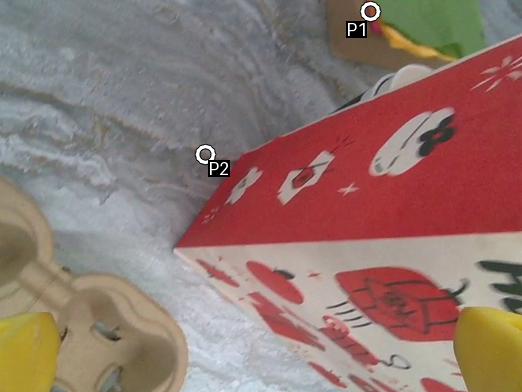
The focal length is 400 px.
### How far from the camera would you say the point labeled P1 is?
392 mm

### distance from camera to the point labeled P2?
343 mm

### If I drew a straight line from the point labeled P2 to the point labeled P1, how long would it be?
222 mm

